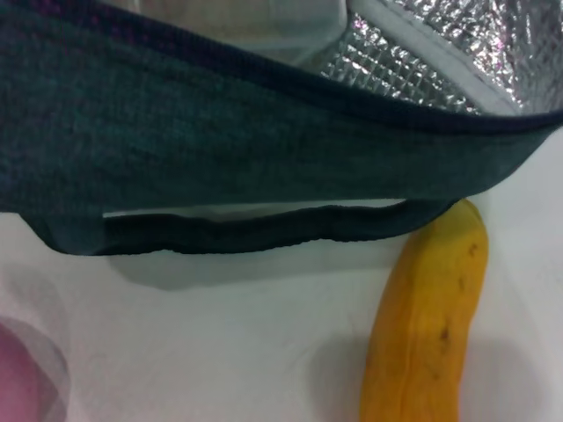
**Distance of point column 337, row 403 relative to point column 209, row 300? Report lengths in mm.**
The distance is about 67 millimetres.

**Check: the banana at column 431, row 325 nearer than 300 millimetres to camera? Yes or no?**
yes

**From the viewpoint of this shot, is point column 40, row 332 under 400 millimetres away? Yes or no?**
yes

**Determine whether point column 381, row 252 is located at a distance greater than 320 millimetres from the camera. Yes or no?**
no

